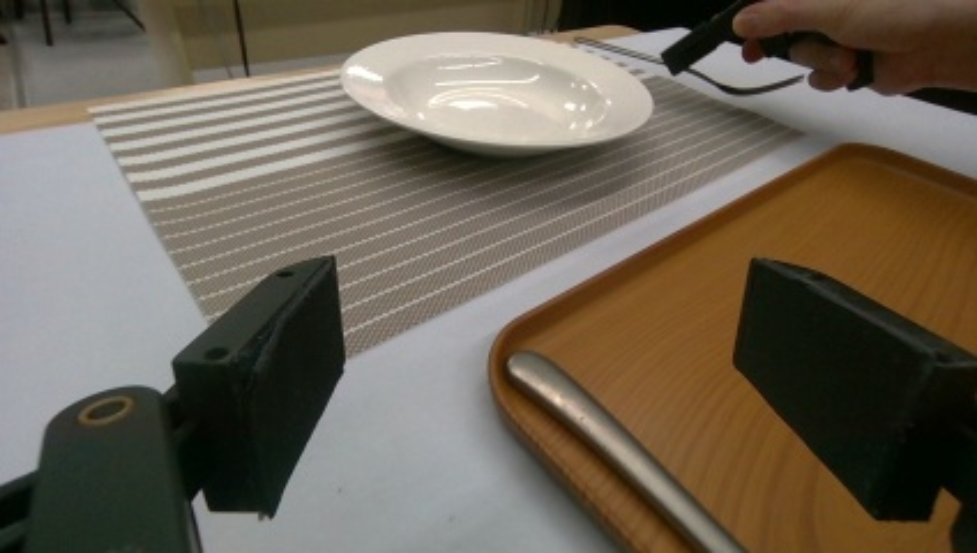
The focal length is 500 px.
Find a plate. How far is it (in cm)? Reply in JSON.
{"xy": [508, 95], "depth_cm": 39.5}
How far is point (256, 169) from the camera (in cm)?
29.5
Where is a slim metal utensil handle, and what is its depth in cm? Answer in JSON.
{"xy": [538, 374], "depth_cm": 18.2}
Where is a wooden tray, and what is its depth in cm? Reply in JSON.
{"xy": [867, 215], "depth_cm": 30.9}
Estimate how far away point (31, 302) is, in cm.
20.2
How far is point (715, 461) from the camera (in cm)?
16.9
